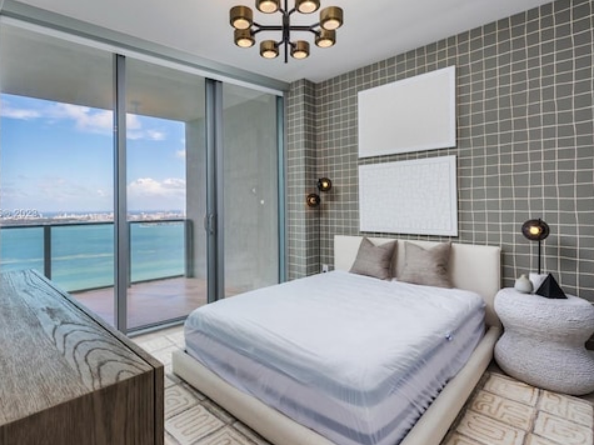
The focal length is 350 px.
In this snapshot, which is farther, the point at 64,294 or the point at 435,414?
the point at 435,414

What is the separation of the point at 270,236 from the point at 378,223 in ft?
4.80

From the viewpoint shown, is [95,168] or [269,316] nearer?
[269,316]

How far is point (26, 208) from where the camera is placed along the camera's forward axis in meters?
2.74

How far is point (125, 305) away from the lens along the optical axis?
10.6 ft

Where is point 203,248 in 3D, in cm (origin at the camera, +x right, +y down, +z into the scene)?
(-109, 29, 393)

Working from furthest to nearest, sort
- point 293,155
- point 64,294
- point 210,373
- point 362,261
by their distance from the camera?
1. point 293,155
2. point 362,261
3. point 210,373
4. point 64,294

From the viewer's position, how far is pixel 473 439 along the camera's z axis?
197 cm

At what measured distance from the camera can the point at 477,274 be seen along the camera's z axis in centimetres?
323

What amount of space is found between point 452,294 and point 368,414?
5.57ft

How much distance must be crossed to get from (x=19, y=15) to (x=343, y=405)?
11.5 ft

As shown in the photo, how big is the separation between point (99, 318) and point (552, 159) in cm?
342

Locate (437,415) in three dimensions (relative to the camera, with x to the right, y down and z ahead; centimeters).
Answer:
(71, 98, 183)

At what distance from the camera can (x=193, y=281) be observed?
3.90 m

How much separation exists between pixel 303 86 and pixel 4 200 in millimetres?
3412

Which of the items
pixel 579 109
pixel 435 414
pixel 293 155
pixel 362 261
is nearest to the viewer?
pixel 435 414

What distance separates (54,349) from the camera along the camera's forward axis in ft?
2.65

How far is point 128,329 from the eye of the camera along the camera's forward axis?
10.9ft

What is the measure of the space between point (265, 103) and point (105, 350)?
4.24 meters

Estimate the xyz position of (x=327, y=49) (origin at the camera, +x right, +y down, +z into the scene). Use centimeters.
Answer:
(30, -180, 358)

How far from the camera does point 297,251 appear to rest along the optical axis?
4.58 metres

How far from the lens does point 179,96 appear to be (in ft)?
12.2
